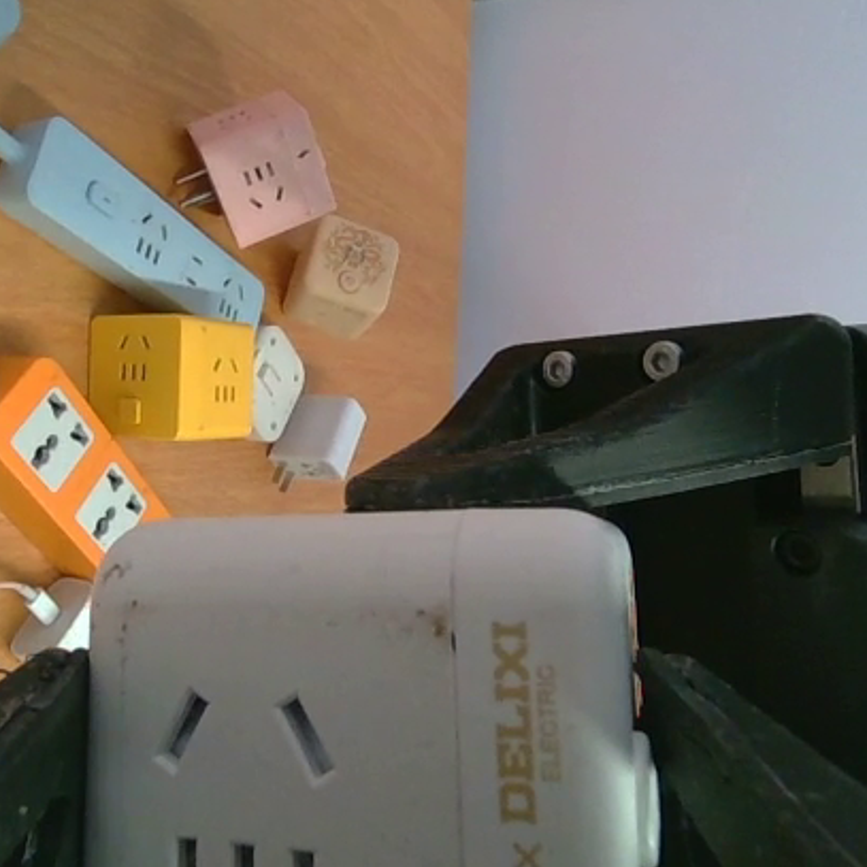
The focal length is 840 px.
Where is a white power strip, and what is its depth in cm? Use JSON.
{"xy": [361, 716], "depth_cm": 8.0}
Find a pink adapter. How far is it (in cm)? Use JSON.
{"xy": [263, 171], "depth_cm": 43.6}
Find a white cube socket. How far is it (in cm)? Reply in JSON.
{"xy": [275, 380], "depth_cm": 53.1}
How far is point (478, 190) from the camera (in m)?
0.894
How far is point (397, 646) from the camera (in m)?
0.080
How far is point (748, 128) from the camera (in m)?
0.778
